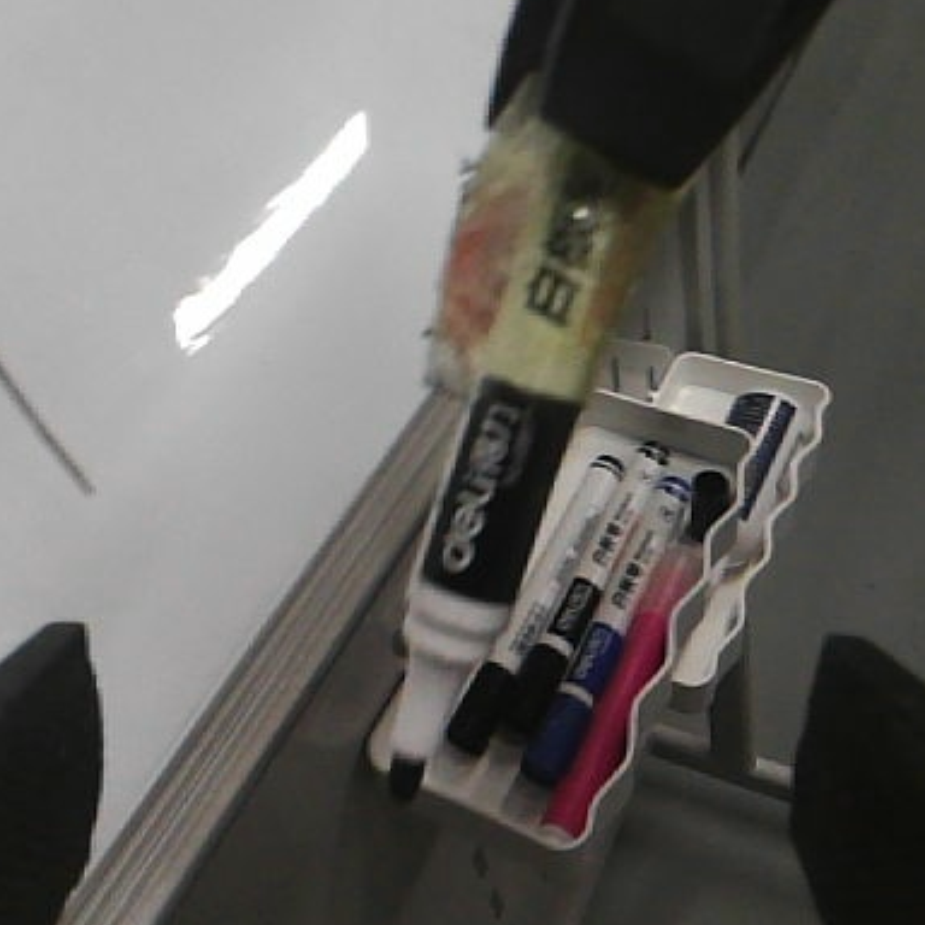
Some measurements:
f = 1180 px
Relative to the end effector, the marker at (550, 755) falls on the right.
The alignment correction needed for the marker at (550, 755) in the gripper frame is 3.9 cm to the right and 20.3 cm down.
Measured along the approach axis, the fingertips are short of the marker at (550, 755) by 25.2 cm.
